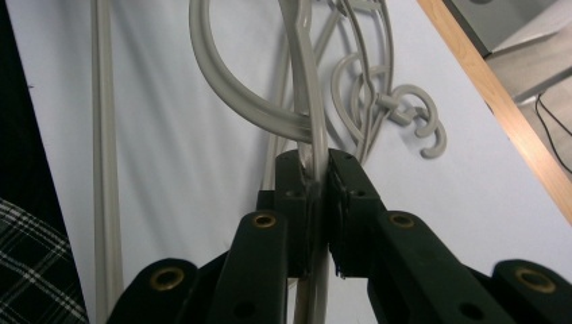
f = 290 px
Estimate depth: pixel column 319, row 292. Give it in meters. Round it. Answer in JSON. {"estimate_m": 0.09}
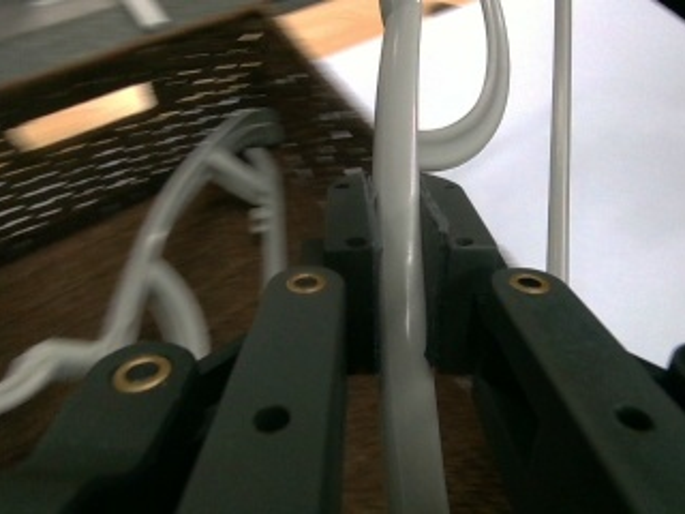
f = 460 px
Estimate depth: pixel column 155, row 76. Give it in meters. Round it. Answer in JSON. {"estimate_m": 0.30}
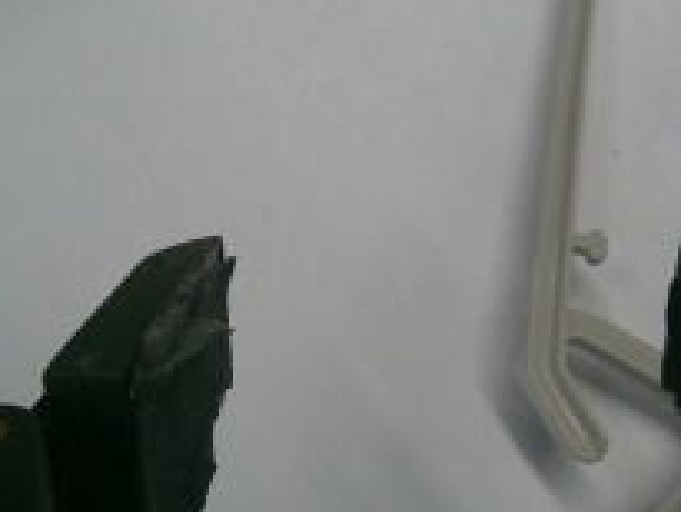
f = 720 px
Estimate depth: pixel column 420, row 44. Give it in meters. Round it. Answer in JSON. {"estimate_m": 0.26}
